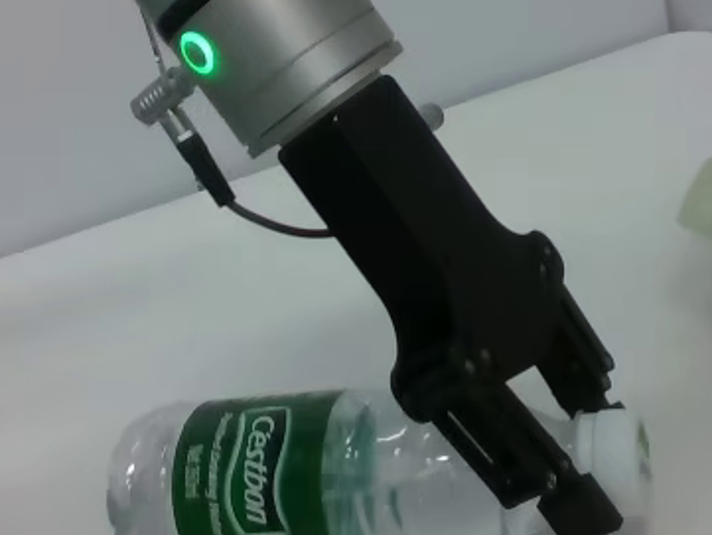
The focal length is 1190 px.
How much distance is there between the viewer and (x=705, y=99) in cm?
78.4

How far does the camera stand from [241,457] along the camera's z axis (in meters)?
0.391

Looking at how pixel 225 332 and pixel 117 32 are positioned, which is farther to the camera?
pixel 117 32

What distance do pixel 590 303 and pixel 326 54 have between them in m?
0.266

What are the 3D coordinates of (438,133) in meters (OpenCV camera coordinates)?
(0.060, -0.098, 0.864)

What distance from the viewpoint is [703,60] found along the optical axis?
0.869 metres

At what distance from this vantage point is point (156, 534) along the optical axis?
40.9cm

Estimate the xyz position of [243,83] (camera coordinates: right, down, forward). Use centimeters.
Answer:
(-3.1, -5.0, 32.6)

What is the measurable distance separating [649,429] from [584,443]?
0.071 meters

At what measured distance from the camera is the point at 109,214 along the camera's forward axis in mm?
863

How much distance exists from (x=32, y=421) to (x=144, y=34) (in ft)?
1.111

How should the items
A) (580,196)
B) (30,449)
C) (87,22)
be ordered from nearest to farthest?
1. (30,449)
2. (580,196)
3. (87,22)

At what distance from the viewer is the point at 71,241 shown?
83.6cm

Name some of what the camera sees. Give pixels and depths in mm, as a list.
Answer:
- bottle [306,488]: 377 mm
- white cap [620,447]: 377 mm

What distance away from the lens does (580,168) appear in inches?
28.39

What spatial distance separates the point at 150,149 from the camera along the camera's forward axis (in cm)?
85.7

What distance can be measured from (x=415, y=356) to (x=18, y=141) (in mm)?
551
